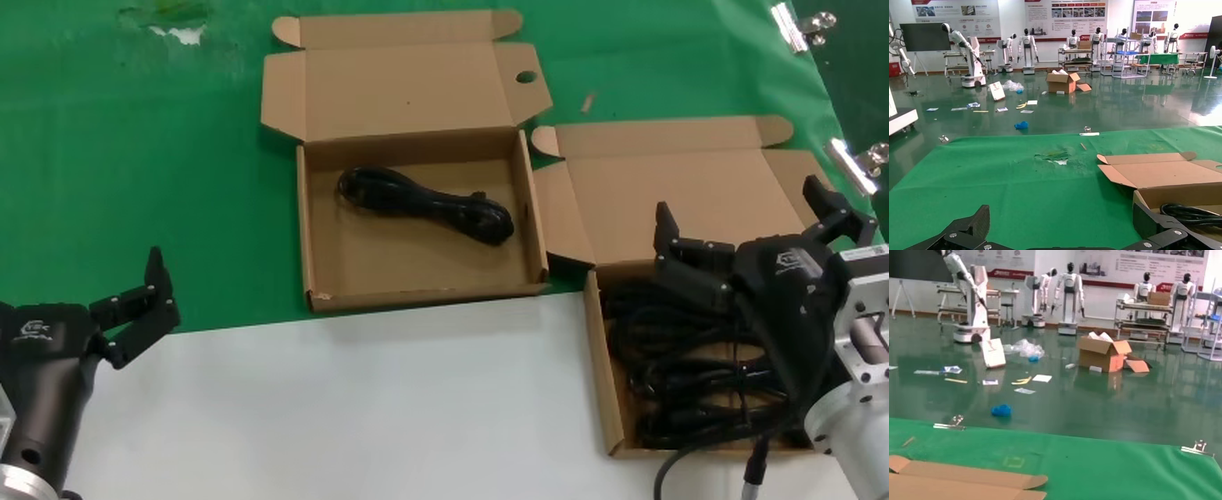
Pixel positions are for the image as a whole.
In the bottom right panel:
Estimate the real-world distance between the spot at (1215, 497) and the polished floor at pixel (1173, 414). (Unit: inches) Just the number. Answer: 106.3
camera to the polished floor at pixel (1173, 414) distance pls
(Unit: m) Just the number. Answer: 3.109
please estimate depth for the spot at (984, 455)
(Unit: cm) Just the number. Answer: 69.4
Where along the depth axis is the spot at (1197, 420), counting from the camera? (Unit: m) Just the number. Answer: 2.964
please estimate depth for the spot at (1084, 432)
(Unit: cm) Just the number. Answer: 260.9
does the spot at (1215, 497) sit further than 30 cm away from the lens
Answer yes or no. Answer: Yes
